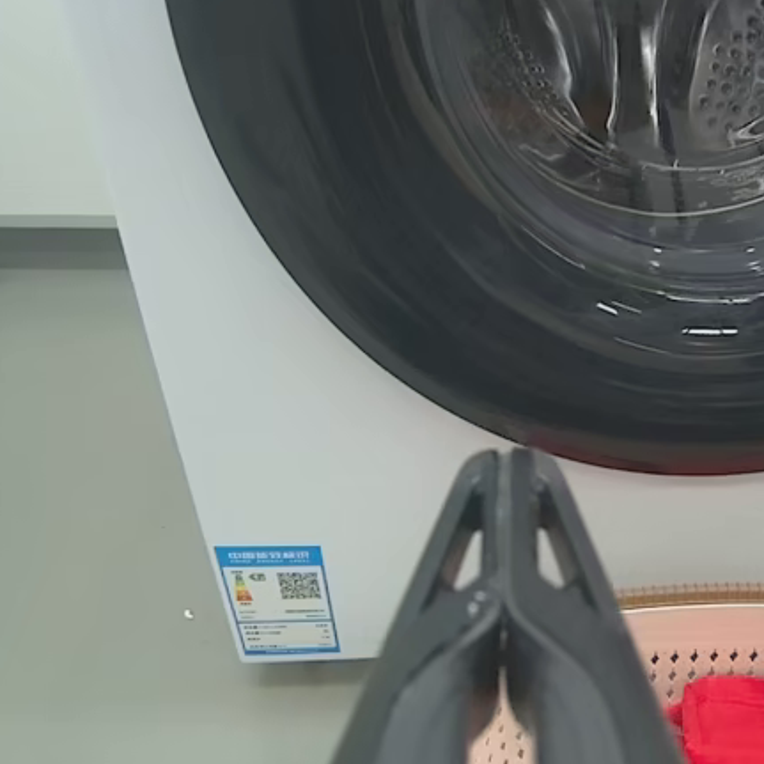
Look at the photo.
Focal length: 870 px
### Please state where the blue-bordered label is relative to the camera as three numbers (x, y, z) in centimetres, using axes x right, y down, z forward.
(-14.7, 8.0, 56.4)

